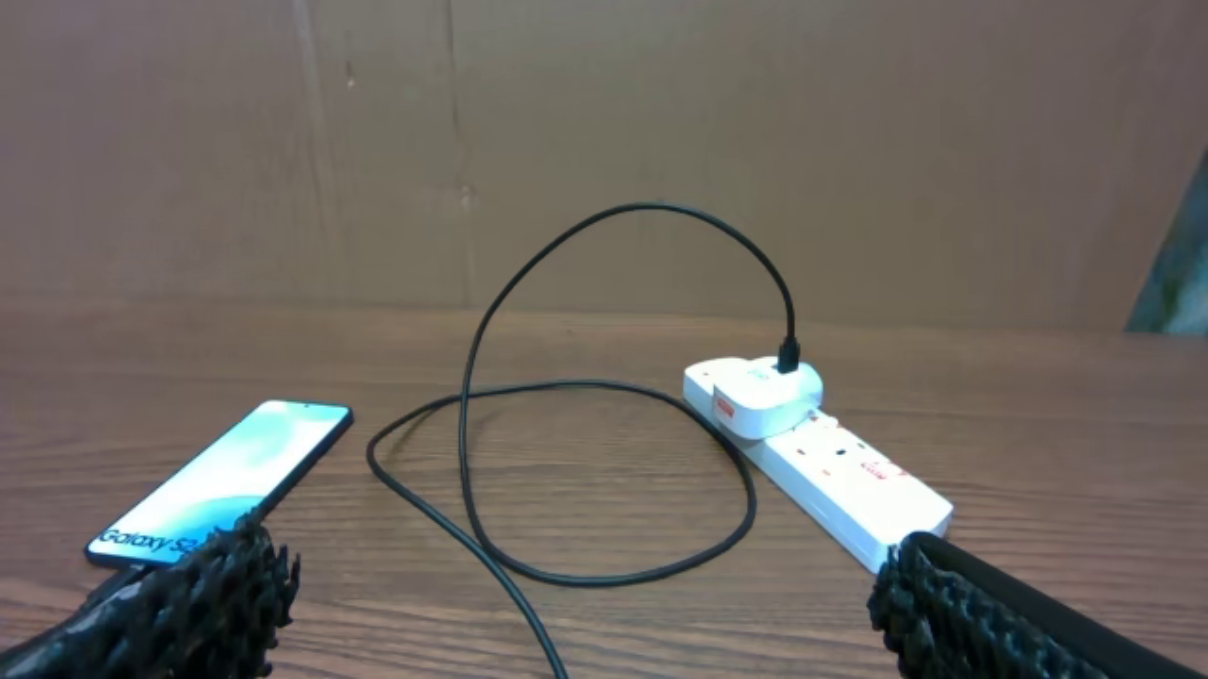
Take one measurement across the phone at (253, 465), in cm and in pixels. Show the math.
Actual size ~ 15.3 cm
Edges: (133, 563), (330, 404)
Size in the image = sqrt((330 - 133)**2 + (563 - 404)**2) = 253 px
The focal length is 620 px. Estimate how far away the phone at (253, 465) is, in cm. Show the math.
Depth = focal length * actual size / size in the image = 620 * 15.3 / 253 = 37.5 cm
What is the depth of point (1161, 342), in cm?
56.9
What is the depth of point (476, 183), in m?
0.589
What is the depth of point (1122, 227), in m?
0.551
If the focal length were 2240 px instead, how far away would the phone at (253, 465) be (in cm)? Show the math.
Depth = focal length * actual size / size in the image = 2240 * 15.3 / 253 = 135.5 cm
